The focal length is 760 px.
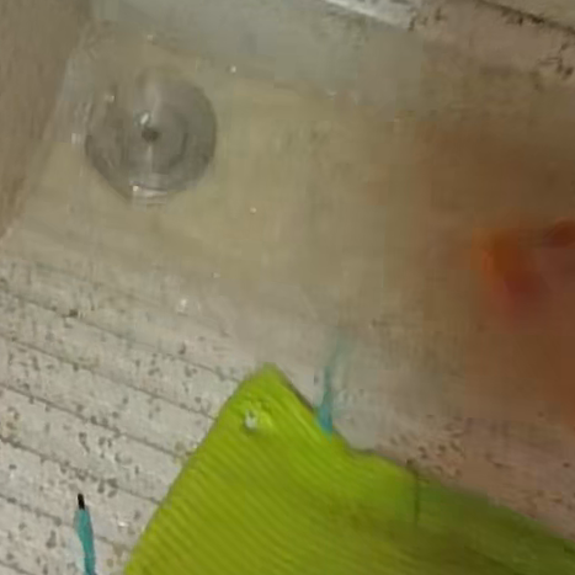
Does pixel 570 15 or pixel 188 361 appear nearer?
pixel 570 15

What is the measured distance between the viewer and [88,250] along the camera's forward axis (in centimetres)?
58.0

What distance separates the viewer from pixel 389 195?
1.958ft

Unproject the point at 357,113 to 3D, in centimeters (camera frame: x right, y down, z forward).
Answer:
(5.2, -13.5, 60.3)

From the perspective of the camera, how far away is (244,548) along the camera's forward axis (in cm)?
47.6

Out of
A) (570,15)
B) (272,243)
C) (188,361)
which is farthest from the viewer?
(272,243)

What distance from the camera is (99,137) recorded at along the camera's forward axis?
0.592 m

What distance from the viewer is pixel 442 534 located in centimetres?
50.0

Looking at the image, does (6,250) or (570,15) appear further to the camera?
(6,250)

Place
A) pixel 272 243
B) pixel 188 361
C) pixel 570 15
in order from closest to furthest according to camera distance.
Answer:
pixel 570 15 → pixel 188 361 → pixel 272 243

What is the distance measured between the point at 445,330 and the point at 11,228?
340 millimetres

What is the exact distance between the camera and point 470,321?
0.589 meters

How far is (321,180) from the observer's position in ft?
1.986

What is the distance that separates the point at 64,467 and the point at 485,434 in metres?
0.294

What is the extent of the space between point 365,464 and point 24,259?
0.957 feet

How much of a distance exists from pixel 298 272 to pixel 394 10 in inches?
8.98

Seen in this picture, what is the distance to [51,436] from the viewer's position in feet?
1.600

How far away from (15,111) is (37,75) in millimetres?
35

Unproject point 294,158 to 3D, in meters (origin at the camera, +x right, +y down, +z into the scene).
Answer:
(0.004, -0.102, 0.607)

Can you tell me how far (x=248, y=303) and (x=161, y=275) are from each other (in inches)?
2.76

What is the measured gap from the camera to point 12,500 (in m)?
0.459

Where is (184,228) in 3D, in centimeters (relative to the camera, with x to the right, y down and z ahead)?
(-8.3, -4.7, 59.6)

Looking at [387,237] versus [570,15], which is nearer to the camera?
[570,15]
